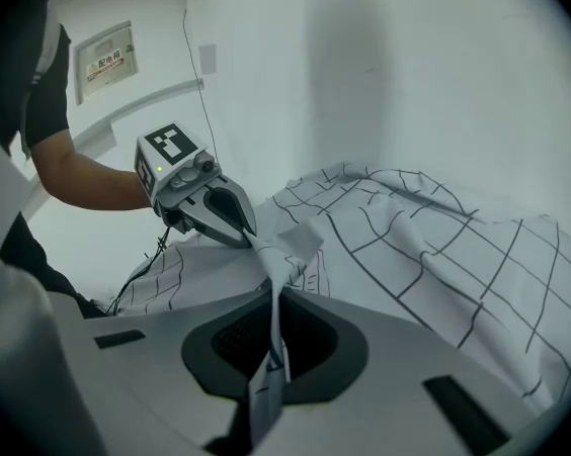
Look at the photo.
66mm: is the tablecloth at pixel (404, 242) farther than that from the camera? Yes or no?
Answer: Yes
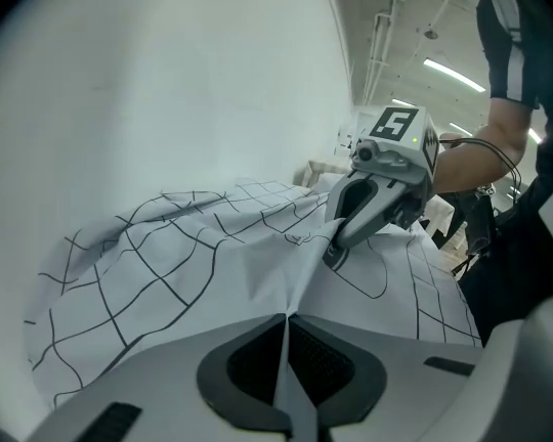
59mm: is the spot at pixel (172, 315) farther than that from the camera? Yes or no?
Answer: Yes
